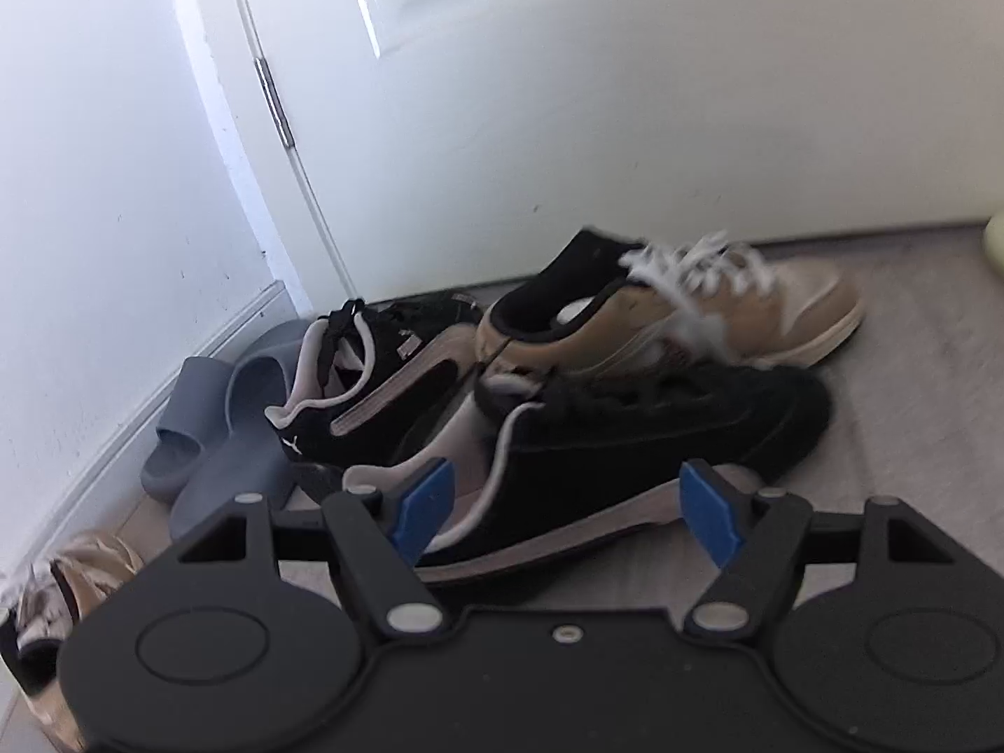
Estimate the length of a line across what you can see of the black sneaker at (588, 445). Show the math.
Actual size ~ 6.8 cm
Opposite edges: (568, 379), (616, 536)
Apparent size = sqrt((616 - 568)**2 + (536 - 379)**2) = 164 px
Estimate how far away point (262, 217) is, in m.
0.546
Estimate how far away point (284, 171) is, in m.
0.495
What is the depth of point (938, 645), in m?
0.045
